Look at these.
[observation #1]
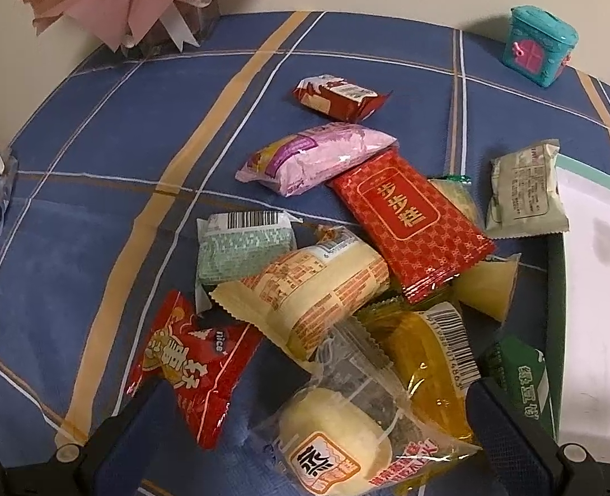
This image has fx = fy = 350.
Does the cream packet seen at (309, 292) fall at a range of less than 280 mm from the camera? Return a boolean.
True
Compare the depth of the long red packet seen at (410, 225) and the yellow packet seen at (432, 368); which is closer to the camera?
The yellow packet.
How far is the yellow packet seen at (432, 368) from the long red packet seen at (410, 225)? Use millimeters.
91 mm.
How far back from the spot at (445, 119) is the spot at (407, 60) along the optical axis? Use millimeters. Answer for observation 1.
57 mm.
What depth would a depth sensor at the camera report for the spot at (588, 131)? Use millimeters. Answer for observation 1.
279 mm.
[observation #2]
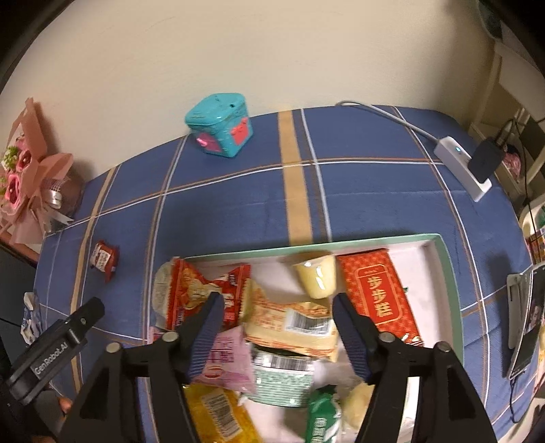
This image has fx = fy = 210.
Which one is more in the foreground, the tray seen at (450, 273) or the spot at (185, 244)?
The tray seen at (450, 273).
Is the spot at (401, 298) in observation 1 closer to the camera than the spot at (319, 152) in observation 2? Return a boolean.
True
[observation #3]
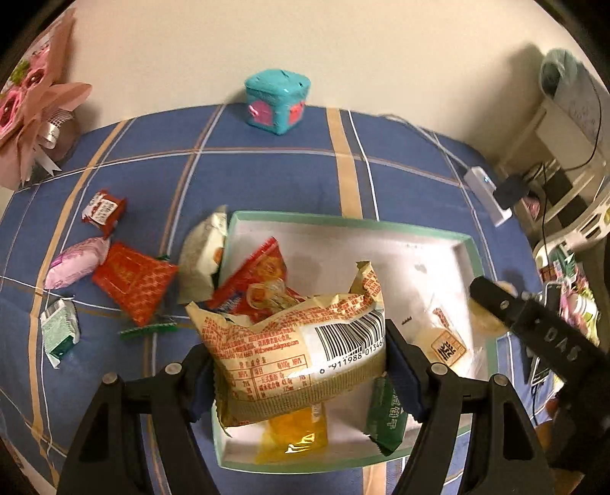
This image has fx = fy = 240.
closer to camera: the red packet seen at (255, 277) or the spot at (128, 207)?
The red packet seen at (255, 277).
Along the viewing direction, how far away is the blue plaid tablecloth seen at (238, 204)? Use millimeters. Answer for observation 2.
271 mm.
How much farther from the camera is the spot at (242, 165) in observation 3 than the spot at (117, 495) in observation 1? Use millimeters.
226 mm.
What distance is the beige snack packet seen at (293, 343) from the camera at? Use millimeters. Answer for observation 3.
79 mm.
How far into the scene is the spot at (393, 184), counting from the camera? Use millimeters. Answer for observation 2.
249 mm.
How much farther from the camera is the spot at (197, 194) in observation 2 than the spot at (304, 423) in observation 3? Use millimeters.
146 mm.
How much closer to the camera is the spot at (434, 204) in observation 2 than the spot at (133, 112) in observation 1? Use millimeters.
126 mm.
